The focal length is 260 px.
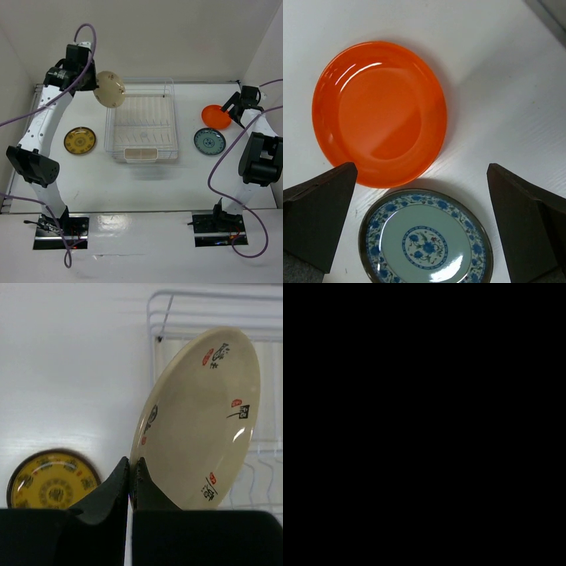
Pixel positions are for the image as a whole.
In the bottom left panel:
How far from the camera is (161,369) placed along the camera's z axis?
1.431ft

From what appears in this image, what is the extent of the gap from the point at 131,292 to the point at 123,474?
16.95 inches

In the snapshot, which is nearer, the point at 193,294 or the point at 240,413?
the point at 240,413

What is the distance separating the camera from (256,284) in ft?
1.602

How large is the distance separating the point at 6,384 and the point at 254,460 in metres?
0.438

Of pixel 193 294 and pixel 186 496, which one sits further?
pixel 193 294

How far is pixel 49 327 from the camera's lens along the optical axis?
1.450 ft

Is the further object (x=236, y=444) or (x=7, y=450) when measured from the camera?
(x=7, y=450)

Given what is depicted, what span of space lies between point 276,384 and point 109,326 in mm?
309

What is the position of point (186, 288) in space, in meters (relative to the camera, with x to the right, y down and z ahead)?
(0.082, -0.246, 0.473)

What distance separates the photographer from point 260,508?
1.464ft

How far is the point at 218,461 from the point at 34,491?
1.045 feet

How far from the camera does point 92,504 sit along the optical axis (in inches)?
3.17

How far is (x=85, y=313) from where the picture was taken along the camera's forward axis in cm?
45.0

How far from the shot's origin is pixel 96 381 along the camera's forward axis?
0.445 metres

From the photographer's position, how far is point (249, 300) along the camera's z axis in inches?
19.08

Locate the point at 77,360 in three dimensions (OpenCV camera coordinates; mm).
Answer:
(-108, -107, 443)
